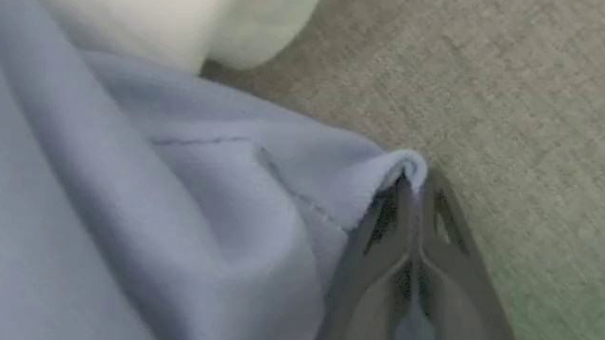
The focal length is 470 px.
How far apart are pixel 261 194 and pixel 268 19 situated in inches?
1.30

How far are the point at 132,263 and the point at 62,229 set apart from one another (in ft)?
0.034

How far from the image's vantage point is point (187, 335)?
0.075 m

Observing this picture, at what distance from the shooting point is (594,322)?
93mm

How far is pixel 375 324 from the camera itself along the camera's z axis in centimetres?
6.5

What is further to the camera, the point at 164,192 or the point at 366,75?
the point at 366,75

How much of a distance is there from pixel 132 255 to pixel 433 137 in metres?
0.060

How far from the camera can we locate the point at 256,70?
0.346 feet

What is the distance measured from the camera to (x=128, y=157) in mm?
78

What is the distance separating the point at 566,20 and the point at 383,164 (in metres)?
0.057

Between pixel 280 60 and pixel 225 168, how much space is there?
0.103ft

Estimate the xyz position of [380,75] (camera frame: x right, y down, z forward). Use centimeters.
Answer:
(1.7, -2.1, 10.2)

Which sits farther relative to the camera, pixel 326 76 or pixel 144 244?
pixel 326 76

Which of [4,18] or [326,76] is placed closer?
[4,18]

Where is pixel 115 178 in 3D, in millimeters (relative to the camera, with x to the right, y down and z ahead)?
(-27, 1, 77)

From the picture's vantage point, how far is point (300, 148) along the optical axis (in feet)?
0.302

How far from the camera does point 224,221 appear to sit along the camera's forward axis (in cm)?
8.5

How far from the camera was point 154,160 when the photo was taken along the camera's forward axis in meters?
0.080

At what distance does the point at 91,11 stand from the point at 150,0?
1.1 cm

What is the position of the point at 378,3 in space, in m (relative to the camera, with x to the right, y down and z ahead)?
(0.017, -0.038, 0.103)

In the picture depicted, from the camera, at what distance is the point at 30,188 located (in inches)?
2.88
